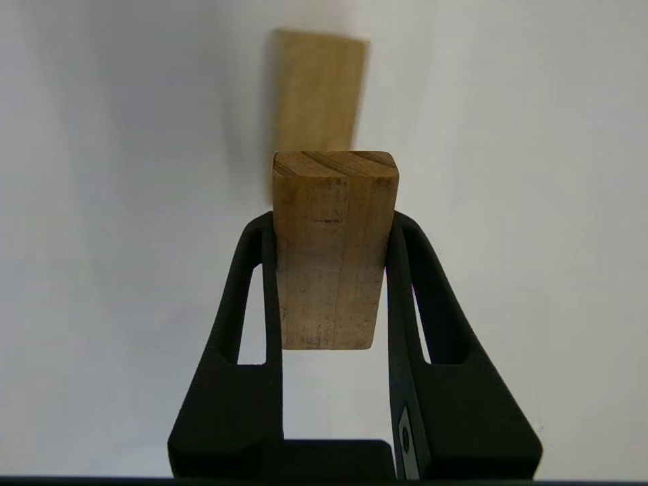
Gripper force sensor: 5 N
Q1. Which has more distance from the camera: the point at (647, 295) or the point at (599, 211)?
A1. point at (647, 295)

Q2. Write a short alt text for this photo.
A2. A black gripper holds a wooden block above a pale surface, with another piece of wood blurred behind it.

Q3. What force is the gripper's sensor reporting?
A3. 5 N

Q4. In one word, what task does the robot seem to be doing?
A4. Stacking

Q5. the depth at the point at (640, 90), in mm? Roughly is fine.
A5. 202

Q6. Tell me the distance between the camera and the rectangular building block at (333, 250). Answer in mm. Roughly is fine.
A6. 120

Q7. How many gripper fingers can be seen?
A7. Two fingers

